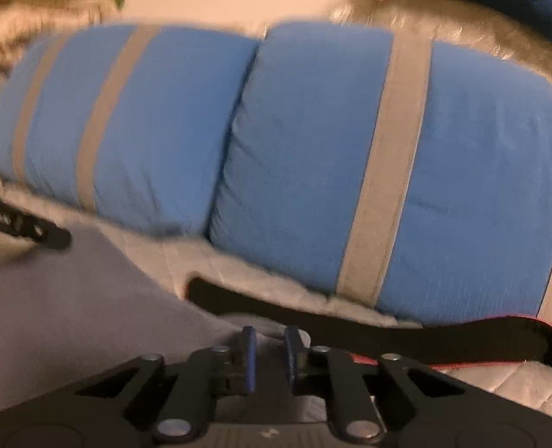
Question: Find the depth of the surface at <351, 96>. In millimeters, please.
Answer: I'd estimate 301 mm.

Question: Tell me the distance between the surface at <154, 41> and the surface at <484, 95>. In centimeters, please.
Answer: Straight line: 42.5 cm.

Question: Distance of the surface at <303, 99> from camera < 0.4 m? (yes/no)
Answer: yes

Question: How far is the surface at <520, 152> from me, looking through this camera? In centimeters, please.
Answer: 24.2 cm, roughly.

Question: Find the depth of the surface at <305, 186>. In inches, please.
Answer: The camera is 12.3 in from the surface at <305, 186>.

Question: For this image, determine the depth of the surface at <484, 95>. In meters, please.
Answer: Around 0.260 m.

